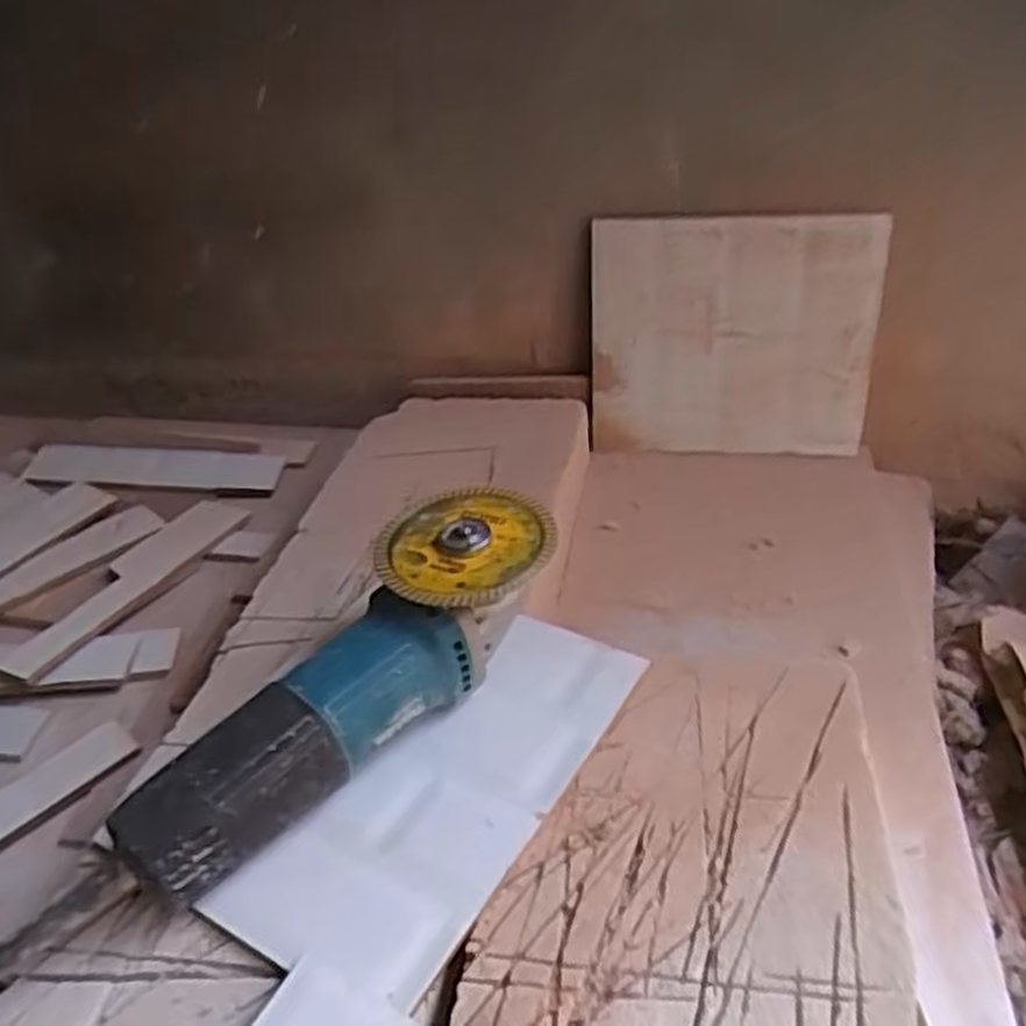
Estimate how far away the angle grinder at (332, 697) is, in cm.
47.7
